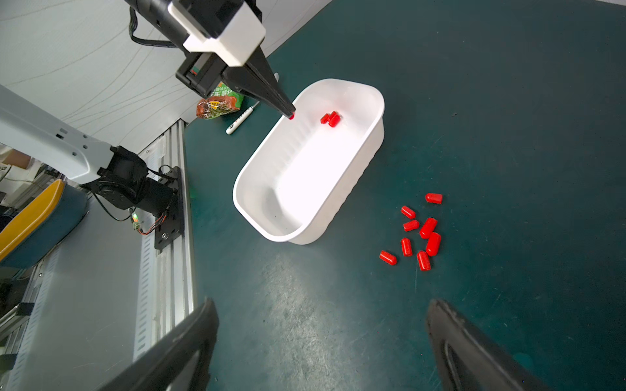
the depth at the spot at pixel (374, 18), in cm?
The depth is 53.4 cm.
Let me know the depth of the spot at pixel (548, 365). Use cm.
Looks like 18.8 cm.
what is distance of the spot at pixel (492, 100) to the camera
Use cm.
Somewhere near 31.7 cm.
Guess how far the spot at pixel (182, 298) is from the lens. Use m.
That's 0.378 m.
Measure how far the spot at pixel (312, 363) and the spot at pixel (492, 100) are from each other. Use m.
Roughly 0.409 m.
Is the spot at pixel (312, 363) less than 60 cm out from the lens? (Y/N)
Y.
